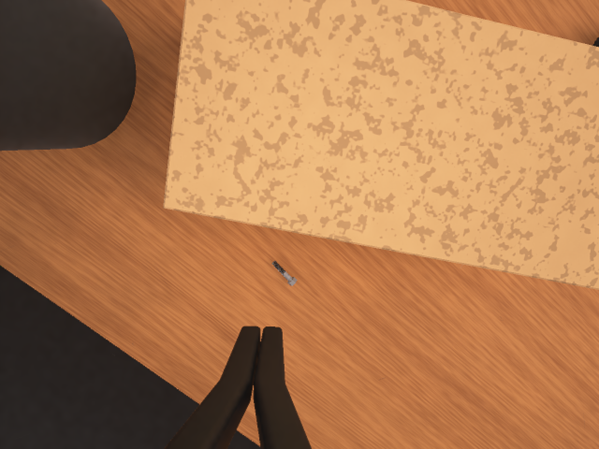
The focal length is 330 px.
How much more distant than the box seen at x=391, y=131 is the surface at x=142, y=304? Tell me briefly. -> I'd say 9.1 centimetres.
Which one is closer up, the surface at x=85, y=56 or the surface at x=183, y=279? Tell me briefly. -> It's the surface at x=85, y=56.
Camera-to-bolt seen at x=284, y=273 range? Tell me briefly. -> Estimated at 19.6 centimetres.
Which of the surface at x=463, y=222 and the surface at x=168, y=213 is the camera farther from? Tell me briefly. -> That's the surface at x=168, y=213.
